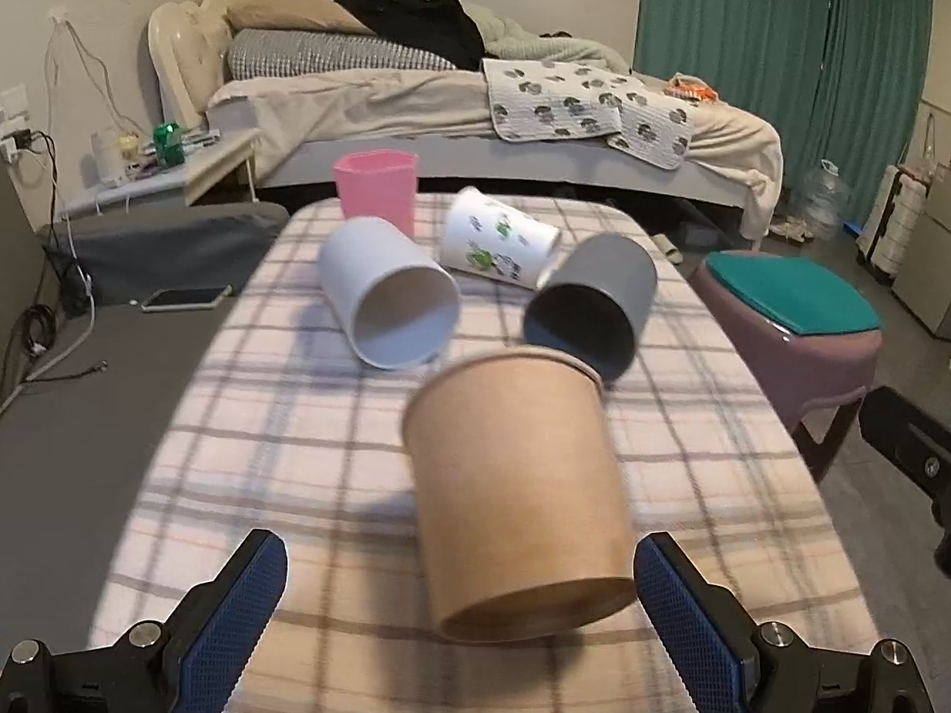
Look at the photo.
If the camera fired its flash, would the brown paper cup at pixel column 525, row 531 catch more of that light than the white cup at pixel column 392, row 298?
[A] no
[B] yes
[B]
If the brown paper cup at pixel column 525, row 531 and the pink cup at pixel column 375, row 183 are sorted by x with reverse=True, which ends up last, the brown paper cup at pixel column 525, row 531 or the pink cup at pixel column 375, row 183?
[A] the brown paper cup
[B] the pink cup
[B]
Which way does the pink cup at pixel column 375, row 183 slide in the picture if it's pulled away from the grey cup at pixel column 615, row 270, right or left?
[A] left
[B] right
[A]
If a torch held at the camera lights two identical objects, which ends up lit more weakly, the pink cup at pixel column 375, row 183 or the brown paper cup at pixel column 525, row 531?
[A] the pink cup
[B] the brown paper cup
[A]
